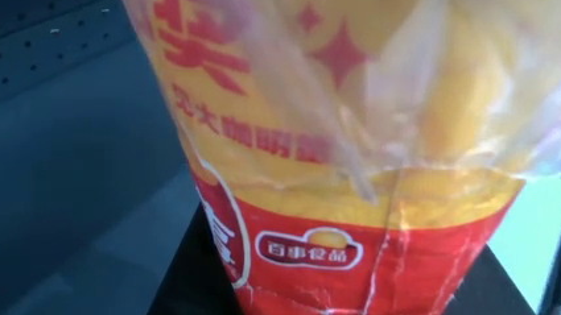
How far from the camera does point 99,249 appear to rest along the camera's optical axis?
28.9cm

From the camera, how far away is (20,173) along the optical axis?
312 millimetres

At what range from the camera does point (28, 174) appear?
0.312 meters

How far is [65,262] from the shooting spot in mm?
278

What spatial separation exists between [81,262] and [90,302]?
28 mm

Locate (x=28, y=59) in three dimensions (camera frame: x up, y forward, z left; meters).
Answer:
(0.079, 0.348, 0.202)

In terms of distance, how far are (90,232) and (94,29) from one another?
0.634ft

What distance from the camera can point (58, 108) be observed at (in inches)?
14.07

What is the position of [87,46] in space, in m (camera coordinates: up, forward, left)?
(0.101, 0.391, 0.174)

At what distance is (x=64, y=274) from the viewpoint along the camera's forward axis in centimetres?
27.3

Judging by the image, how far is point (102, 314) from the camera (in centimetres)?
26.3

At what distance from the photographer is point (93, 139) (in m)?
0.346

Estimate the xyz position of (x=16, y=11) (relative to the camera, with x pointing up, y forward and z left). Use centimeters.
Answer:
(10.8, 31.5, 19.3)

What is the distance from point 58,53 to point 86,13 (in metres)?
0.041

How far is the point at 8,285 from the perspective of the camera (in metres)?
0.261
